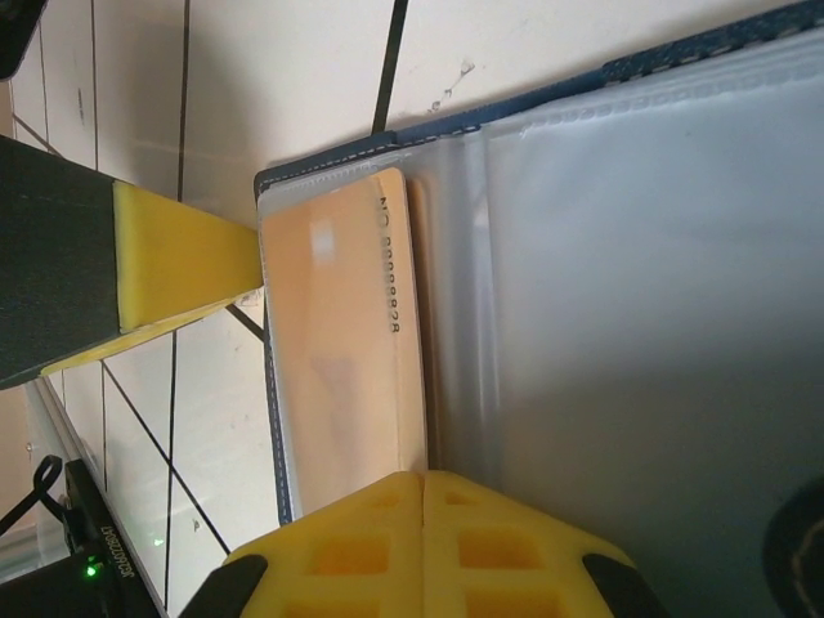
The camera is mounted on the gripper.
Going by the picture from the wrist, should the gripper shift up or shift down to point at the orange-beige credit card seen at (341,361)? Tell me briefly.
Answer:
Shift up, then it points at the orange-beige credit card seen at (341,361).
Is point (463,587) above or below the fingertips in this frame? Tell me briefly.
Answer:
In the frame, point (463,587) is below the fingertips.
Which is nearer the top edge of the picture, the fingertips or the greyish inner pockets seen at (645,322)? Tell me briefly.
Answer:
The greyish inner pockets seen at (645,322) is nearer the top of the picture than the fingertips.
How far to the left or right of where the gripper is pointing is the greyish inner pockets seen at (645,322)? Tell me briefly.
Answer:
For the greyish inner pockets seen at (645,322): 3.2 centimeters to the right.
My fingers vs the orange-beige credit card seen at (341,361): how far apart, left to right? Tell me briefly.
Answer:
Something like 1.7 centimeters to the left.
